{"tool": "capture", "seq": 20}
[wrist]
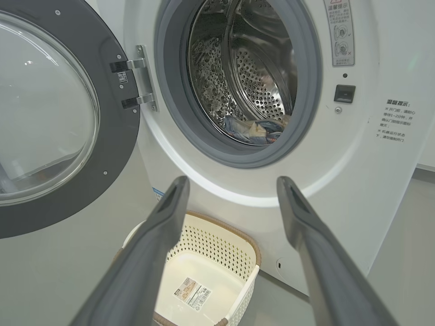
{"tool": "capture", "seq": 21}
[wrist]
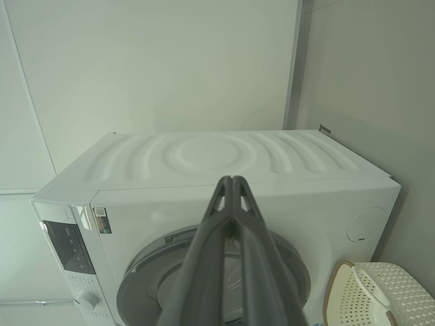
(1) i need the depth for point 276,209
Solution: Approximately 460 millimeters
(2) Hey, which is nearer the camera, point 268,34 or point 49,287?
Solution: Point 268,34
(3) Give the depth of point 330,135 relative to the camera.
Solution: Approximately 773 millimeters
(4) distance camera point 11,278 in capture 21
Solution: Approximately 1237 millimeters
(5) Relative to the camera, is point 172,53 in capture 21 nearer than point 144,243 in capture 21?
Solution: Nope
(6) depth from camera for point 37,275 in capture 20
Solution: Approximately 619 millimeters
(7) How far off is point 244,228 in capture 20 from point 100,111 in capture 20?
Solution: Approximately 388 millimeters
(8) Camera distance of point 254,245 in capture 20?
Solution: Approximately 469 millimeters
